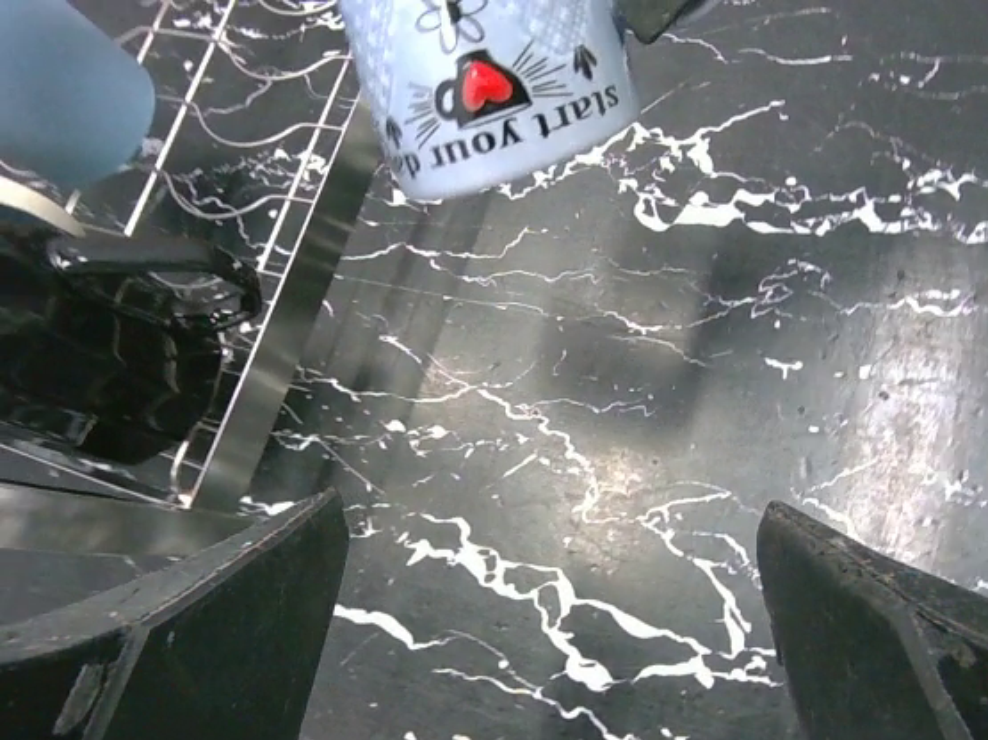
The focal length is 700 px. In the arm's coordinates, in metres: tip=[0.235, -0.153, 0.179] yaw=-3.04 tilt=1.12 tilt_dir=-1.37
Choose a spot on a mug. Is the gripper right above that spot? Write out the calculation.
Mug: at (488, 93)
Going straight down, the gripper lands at: (628, 563)
Error right in the image ~ -0.010 m
Error up in the image ~ 0.092 m
Image right, in the arm's axes = (cos(yaw), sin(yaw)) = (cos(-3.04), sin(-3.04)) = (-0.995, -0.101)
Image up, in the arm's axes = (-sin(yaw), cos(yaw)) = (0.101, -0.995)
Move = error right * image right + error up * image up = -0.010 * (-0.995, -0.101) + 0.092 * (0.101, -0.995) = (0.019, -0.091) m
New position = tip + move = (0.235, -0.153) + (0.019, -0.091) = (0.254, -0.244) m
Distance to move = sqrt(0.019**2 + (-0.091)**2) = 0.093 m
Lined up (within 0.02 m)? 0.093 >= 0.02, so no
